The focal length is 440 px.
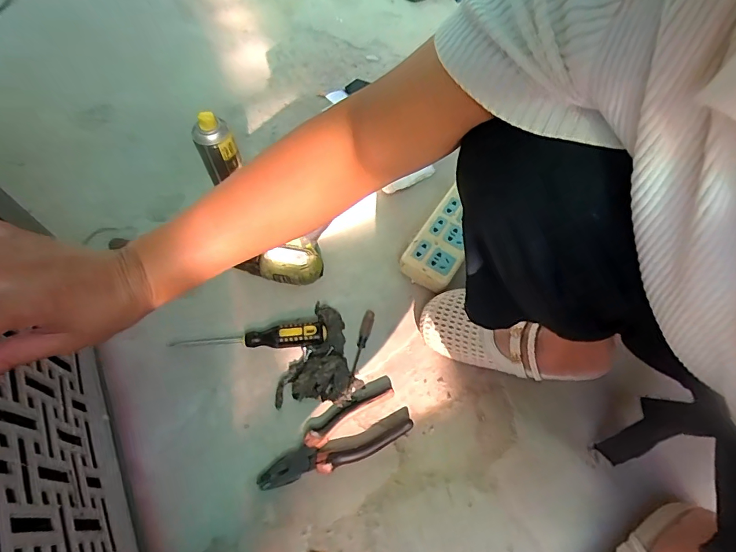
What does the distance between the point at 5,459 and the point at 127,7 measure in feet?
3.157

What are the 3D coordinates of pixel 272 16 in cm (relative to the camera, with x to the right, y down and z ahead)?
(-20.2, -54.9, 93.0)

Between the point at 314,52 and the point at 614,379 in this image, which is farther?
the point at 314,52

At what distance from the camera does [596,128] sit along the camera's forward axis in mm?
205

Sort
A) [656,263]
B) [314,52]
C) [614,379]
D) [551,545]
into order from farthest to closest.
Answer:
[314,52]
[614,379]
[551,545]
[656,263]

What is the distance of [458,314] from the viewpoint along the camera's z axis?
590 millimetres

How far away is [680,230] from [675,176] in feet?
0.078

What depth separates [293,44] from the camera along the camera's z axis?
89.1 cm

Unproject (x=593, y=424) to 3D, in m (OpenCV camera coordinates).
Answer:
(0.294, 0.193, 0.575)

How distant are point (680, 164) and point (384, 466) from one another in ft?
1.568

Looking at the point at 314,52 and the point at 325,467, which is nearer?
the point at 325,467

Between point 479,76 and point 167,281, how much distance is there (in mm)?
267

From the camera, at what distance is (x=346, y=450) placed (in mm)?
541

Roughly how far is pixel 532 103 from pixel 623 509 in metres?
0.544

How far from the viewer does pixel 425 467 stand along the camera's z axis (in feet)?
1.804

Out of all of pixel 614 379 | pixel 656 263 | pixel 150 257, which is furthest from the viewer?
pixel 614 379

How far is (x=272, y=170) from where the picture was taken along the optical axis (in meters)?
0.349

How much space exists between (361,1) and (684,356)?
1049 millimetres

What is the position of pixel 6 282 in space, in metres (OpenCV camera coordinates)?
(-0.222, 0.004, 0.270)

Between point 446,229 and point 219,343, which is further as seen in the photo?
point 446,229

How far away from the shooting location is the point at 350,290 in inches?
25.50

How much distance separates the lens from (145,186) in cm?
75.7

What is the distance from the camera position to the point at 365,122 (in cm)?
32.8
